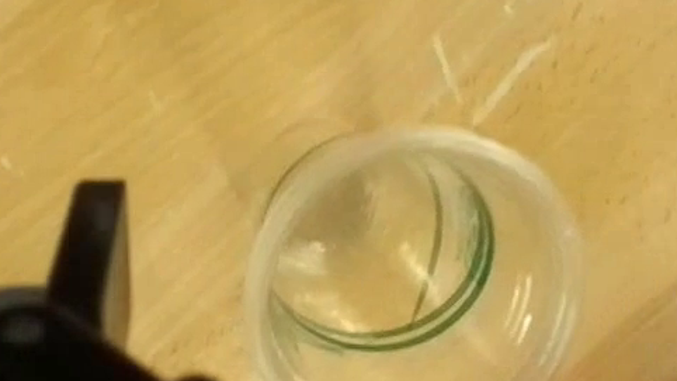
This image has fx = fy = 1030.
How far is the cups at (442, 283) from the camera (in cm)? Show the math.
True size ≈ 12.8 cm
Opposite edges: (243, 319), (578, 260)
Apparent size = √((578 − 243)² + (319 − 260)²) = 340 px
Depth = focal length × true size / apparent size = 1030 × 12.8 / 340 = 38.8 cm
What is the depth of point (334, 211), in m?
0.370
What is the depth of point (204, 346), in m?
0.373
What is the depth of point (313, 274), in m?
0.374
